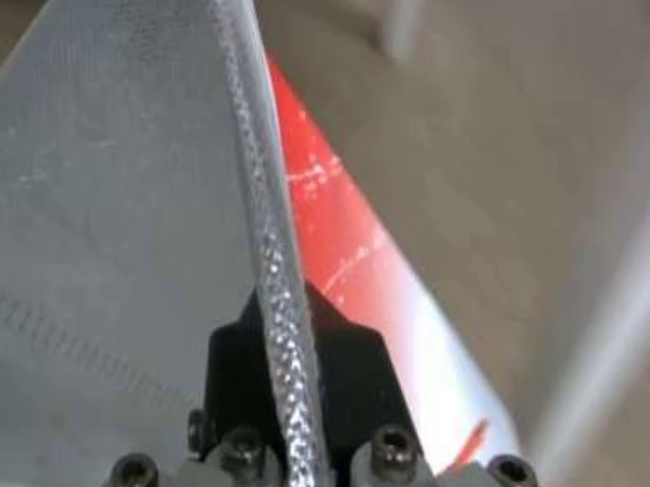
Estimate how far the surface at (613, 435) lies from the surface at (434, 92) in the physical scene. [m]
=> 0.404 m
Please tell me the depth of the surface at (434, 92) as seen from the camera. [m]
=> 0.790 m
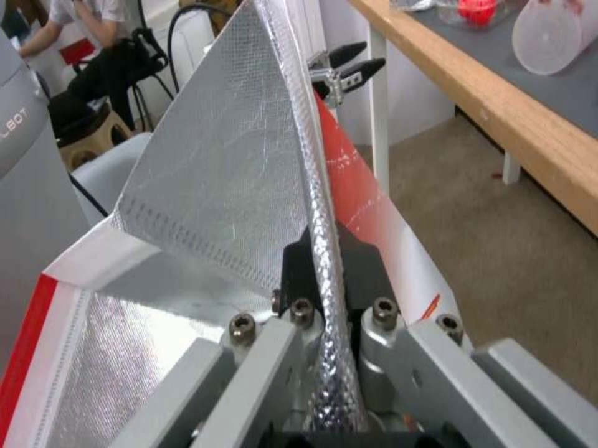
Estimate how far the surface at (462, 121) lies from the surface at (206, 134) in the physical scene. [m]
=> 1.586 m
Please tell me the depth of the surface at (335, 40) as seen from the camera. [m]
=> 1.327 m
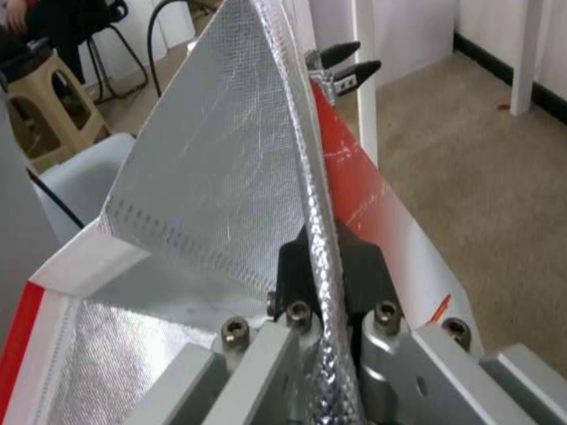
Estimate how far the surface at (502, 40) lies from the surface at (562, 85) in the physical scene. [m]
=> 0.277 m
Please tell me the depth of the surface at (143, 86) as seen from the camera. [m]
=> 2.350 m
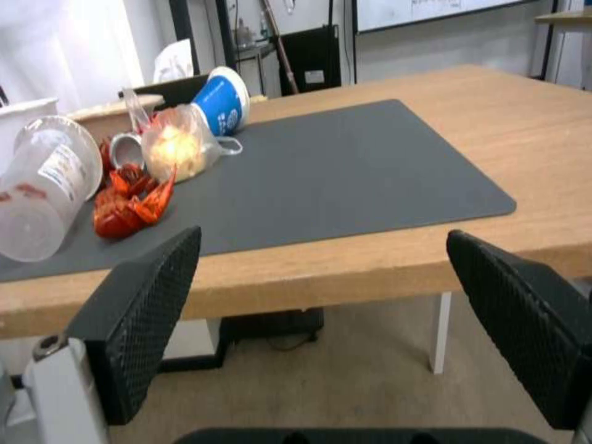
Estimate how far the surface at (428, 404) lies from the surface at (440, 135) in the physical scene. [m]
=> 0.793 m
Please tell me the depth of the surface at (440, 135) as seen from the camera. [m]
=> 0.334 m
